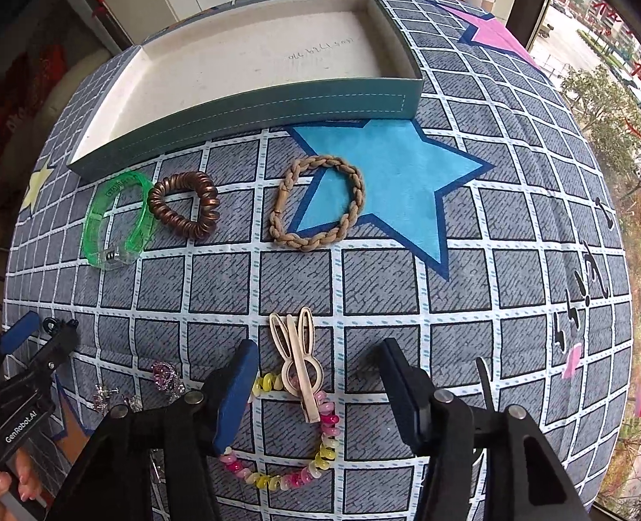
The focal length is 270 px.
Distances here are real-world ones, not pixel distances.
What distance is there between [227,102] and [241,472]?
21.0cm

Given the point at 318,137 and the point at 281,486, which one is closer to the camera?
the point at 281,486

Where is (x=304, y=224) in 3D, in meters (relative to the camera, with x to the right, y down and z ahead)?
(-0.009, -0.019, 0.142)

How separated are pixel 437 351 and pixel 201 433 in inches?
4.34

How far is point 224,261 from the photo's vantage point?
14.1 centimetres

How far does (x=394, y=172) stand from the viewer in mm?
145

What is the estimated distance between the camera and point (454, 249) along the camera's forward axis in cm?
13.0

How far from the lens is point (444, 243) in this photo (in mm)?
131

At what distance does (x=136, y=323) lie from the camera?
136 millimetres

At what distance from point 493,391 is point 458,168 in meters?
0.130

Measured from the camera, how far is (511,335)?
11.4cm

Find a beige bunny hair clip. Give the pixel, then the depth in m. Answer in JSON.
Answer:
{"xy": [300, 364], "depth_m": 0.117}

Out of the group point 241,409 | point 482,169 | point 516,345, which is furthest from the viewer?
point 482,169

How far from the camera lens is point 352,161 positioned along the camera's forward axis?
5.86 inches

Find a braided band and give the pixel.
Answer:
(318, 204)

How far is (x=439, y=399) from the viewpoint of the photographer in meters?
0.070

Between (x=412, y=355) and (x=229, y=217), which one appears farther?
(x=229, y=217)

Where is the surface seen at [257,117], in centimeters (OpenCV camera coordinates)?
(-4.0, -9.2, 15.0)

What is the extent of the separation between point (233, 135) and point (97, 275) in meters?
0.147
